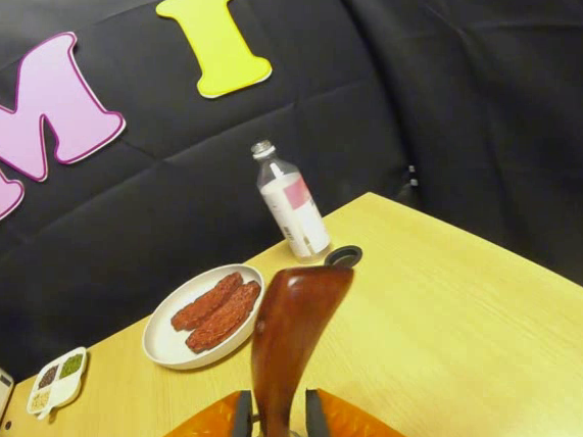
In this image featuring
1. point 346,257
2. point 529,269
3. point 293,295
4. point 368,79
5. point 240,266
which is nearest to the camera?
point 293,295

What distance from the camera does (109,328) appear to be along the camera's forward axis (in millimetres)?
597

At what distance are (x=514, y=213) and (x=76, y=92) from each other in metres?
0.919

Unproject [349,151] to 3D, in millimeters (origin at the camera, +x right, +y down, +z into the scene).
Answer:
(127, -166, 690)

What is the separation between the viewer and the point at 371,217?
48.9cm

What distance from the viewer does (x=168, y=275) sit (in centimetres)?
61.9

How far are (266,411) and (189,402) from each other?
0.250 metres

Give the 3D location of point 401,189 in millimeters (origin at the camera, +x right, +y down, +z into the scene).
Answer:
(269, -84, 767)

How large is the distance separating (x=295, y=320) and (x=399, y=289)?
269 mm

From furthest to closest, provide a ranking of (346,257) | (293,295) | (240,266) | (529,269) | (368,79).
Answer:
1. (368,79)
2. (240,266)
3. (346,257)
4. (529,269)
5. (293,295)

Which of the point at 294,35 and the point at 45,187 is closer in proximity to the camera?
the point at 45,187

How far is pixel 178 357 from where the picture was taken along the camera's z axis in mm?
357

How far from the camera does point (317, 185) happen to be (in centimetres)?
68.3

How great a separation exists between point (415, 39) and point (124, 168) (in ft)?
2.112

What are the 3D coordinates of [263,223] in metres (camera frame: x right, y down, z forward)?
(-0.056, 0.010, 0.663)

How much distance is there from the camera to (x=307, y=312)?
0.093 m

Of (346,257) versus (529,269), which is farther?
(346,257)

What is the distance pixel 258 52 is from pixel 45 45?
435mm

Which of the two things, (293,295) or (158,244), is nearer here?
(293,295)

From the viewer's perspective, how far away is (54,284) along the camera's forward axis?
531 mm

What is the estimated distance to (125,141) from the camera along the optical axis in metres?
0.526

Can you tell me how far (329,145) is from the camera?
67.0cm

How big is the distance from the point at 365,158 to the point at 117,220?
53.5 cm
